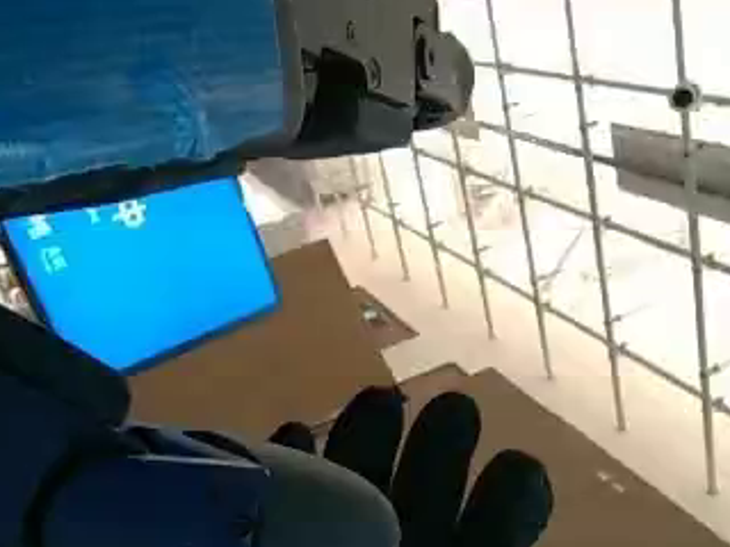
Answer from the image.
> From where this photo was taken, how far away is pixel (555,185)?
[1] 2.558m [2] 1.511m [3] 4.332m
[3]
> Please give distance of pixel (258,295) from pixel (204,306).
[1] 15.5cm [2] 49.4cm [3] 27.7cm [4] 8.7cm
[4]
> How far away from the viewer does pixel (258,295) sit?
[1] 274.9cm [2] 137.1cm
[2]
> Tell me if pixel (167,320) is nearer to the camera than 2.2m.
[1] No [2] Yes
[2]
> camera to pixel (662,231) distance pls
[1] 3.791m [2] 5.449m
[1]
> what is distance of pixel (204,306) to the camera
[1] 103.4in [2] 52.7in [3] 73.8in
[2]
